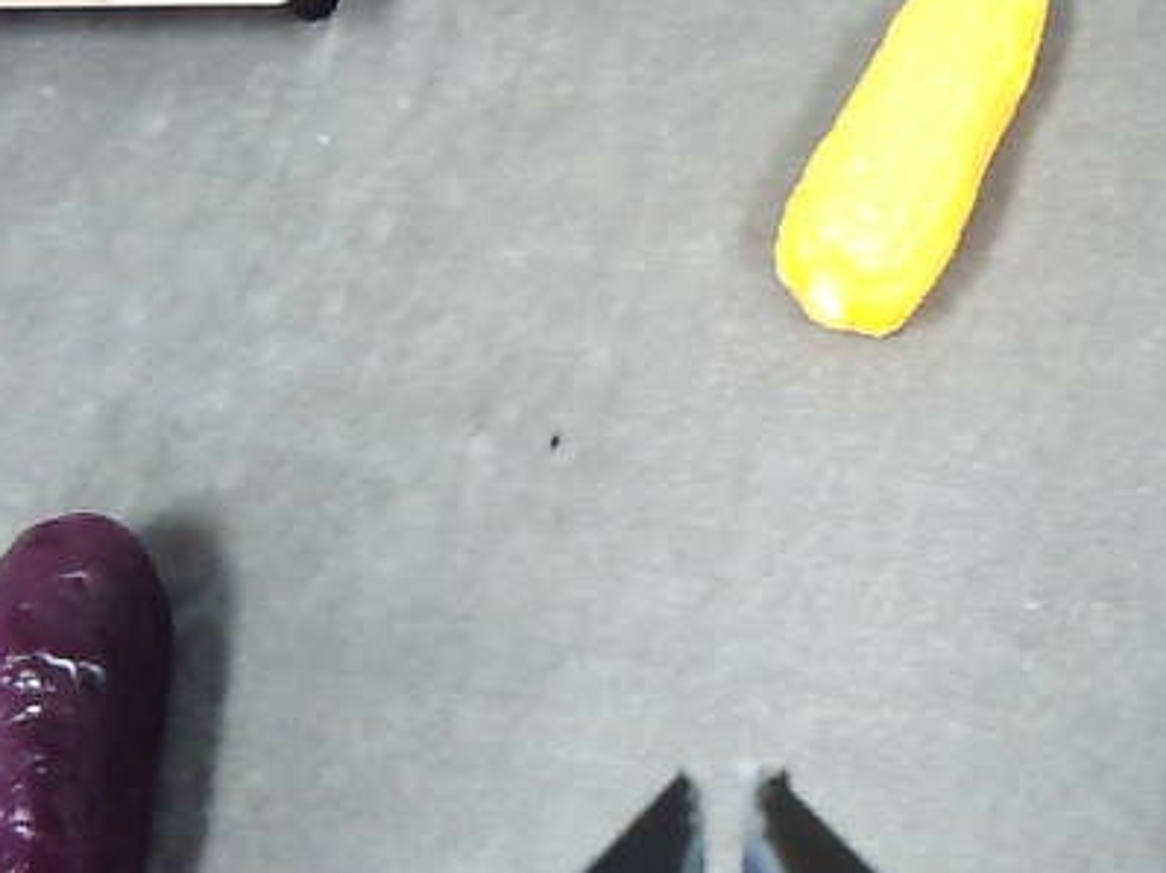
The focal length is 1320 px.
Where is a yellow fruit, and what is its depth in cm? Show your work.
Position in the image: (921, 130)
Endpoints: (849, 93), (989, 168)
Size in pixels = √((989 - 849)² + (168 - 93)²) = 159 px
True size ≈ 4.2 cm
Depth = focal length × true size / size in pixels = 1320 × 4.2 / 159 = 34.9 cm
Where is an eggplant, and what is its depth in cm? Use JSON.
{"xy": [65, 774], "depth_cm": 31.4}
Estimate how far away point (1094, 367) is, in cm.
34.6
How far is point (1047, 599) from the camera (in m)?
0.324
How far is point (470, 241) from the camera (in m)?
0.404
